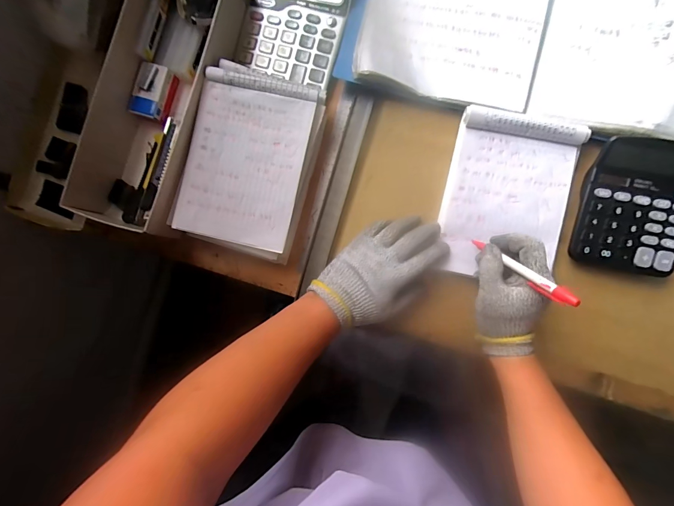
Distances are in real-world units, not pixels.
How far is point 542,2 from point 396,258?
1.213ft

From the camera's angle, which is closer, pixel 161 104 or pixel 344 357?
pixel 161 104

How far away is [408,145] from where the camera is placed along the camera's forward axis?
0.44 metres

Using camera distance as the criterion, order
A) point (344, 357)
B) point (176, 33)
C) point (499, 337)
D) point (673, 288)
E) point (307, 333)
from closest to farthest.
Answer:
point (307, 333), point (499, 337), point (673, 288), point (176, 33), point (344, 357)

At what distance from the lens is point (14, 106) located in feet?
1.49

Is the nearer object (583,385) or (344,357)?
(583,385)

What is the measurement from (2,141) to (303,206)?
40.9cm

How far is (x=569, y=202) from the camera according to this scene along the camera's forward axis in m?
0.41

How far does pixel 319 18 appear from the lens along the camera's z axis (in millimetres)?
448

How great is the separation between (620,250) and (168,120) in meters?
0.60

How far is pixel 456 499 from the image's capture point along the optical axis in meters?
0.39

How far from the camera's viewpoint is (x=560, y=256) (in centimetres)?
40.9

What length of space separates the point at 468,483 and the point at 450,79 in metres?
0.68

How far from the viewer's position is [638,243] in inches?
15.43

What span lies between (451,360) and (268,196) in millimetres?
510

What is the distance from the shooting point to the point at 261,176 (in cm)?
41.3

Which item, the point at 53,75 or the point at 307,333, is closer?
the point at 307,333

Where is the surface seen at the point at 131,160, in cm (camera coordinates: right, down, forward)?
(-30.0, -13.4, 48.9)

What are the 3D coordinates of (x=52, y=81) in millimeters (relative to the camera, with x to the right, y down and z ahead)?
(-407, -245, 481)

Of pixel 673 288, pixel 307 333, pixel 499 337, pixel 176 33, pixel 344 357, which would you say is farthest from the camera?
pixel 344 357

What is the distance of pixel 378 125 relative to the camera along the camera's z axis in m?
0.45

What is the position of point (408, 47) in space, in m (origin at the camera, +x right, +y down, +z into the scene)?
(0.091, -0.263, 0.429)

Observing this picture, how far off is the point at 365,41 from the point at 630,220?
384mm
